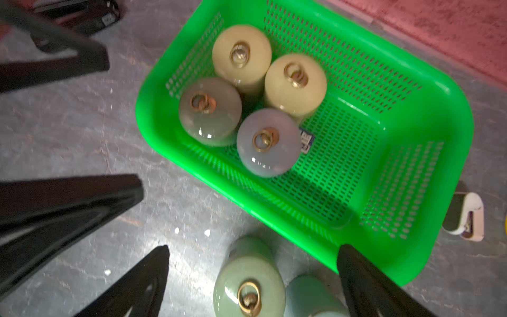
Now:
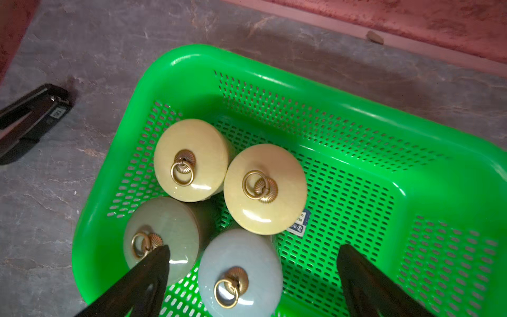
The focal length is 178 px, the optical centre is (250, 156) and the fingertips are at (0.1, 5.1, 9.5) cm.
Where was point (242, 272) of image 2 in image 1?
[275, 131]
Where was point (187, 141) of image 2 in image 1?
[244, 36]
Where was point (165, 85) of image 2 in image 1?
[227, 3]
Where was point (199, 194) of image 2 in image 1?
[247, 78]
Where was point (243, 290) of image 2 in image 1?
[274, 142]
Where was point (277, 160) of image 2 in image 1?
[309, 66]
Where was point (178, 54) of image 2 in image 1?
out of view
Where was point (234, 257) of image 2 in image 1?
[269, 122]
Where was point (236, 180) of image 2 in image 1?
[278, 70]
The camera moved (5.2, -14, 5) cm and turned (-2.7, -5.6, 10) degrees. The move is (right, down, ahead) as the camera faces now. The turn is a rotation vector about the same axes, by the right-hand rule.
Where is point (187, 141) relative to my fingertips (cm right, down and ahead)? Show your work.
Match in image 1: (244, 36)
Lens distortion: small, but non-square pixels can throw off triangulation
Depth by eye ~ 17.9 cm
Right of the camera = (x - centre x) * depth / focal length = (187 - 250) * 17.9 / 178 = -6.3 cm
Down from the camera = (y - centre y) * depth / focal length = (141 - 156) * 17.9 / 178 = -1.5 cm
From the fingertips = (right, down, depth) - fingertips = (-6.3, -1.5, 17.9) - (0.1, 5.1, 9.5) = (-6.4, -6.6, 8.4) cm
Between the fingers? no
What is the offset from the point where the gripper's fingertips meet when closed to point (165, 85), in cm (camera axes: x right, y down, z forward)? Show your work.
Match in image 1: (227, 3)
Lens distortion: small, but non-square pixels can throw off triangulation
Depth by eye ~ 20.7 cm
Right of the camera ~ -9.8 cm
Down from the camera ~ -7.7 cm
From the fingertips = (right, down, depth) - fingertips = (-9.8, -7.7, 20.7) - (0.1, 5.1, 9.5) = (-9.9, -12.8, 11.2) cm
Between the fingers? no
